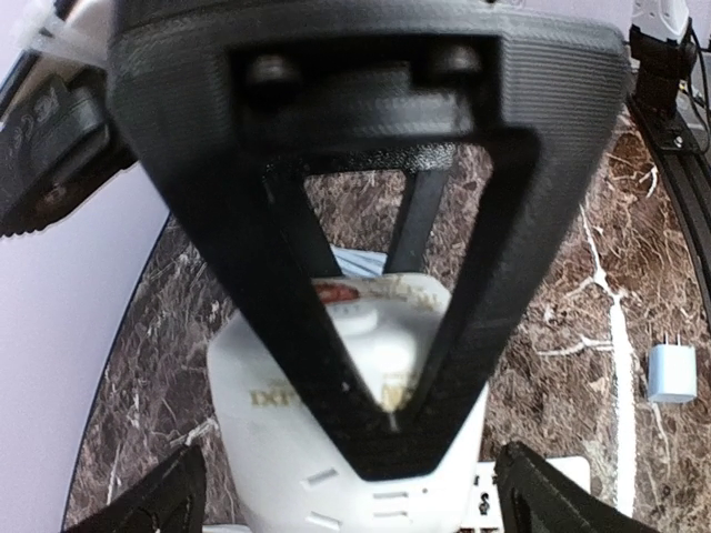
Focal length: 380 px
> Determine how far the end effector tips are from the white power strip near (482,515).
193 mm
